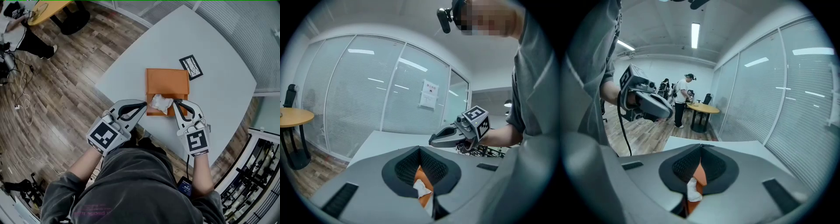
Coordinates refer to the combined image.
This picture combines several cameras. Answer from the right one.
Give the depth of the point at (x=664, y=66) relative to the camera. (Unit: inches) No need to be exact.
About 119 in from the camera.

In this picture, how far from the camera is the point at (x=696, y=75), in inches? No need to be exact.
The depth is 132 in.

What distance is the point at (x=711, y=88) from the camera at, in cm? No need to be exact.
Close to 331 cm.

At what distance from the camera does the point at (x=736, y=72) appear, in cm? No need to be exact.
I'd estimate 132 cm.

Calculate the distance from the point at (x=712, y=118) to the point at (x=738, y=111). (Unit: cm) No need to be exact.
I'd say 143 cm.

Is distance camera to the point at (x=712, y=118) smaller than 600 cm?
Yes.

